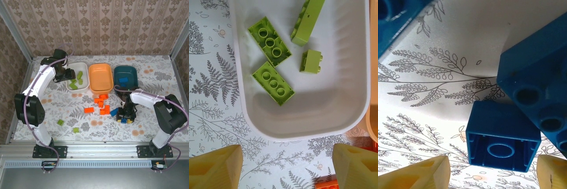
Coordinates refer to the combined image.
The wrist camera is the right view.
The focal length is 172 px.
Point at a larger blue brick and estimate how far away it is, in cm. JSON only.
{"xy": [560, 101], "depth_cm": 5.7}
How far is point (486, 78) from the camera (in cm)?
8.0
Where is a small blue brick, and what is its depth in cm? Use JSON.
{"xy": [501, 139], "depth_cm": 7.9}
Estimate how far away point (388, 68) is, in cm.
8.3
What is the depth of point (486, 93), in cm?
8.7
